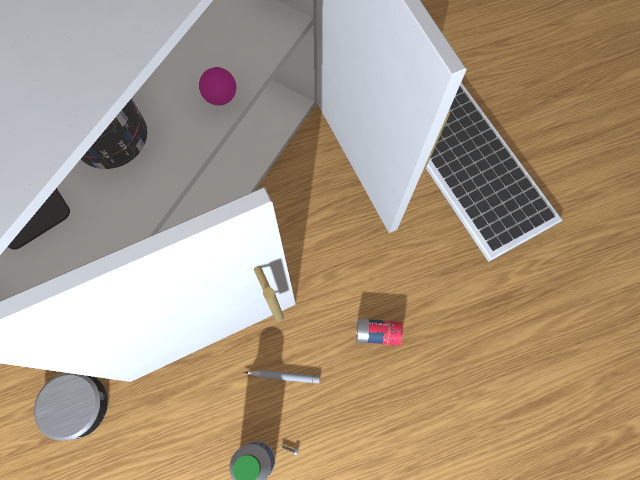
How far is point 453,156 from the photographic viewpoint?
2.633 ft

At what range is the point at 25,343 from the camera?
40.7cm

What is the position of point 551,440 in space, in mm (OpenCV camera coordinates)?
(309, 267, 692)

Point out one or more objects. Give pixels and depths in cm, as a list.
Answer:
- battery (379, 332): 70.3 cm
- pen (286, 376): 70.7 cm

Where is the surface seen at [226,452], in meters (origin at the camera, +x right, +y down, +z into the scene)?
(-0.124, 0.281, 0.686)

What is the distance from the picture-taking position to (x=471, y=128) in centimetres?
81.8

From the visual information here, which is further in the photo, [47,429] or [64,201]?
[47,429]

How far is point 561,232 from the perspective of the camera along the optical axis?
2.567ft

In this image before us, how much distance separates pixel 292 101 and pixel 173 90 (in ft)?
0.836

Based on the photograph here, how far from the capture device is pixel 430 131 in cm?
49.4

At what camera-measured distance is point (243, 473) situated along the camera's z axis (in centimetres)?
58.4

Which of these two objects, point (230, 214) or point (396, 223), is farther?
point (396, 223)

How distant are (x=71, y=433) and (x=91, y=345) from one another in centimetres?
24.9

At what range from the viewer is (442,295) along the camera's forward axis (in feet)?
2.468

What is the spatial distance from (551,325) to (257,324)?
1.373 feet

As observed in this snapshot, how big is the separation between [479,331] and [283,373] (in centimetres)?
28.2

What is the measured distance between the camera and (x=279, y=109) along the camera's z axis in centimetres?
83.4
